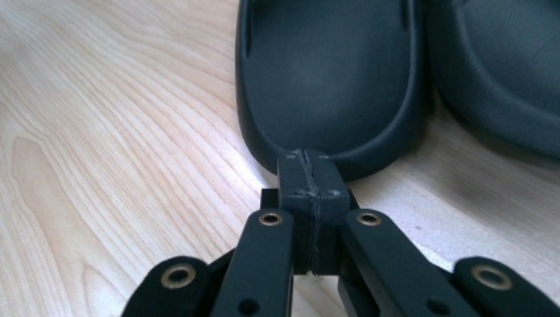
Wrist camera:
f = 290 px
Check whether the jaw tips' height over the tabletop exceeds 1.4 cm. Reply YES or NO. YES
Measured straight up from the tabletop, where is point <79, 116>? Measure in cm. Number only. 0.0
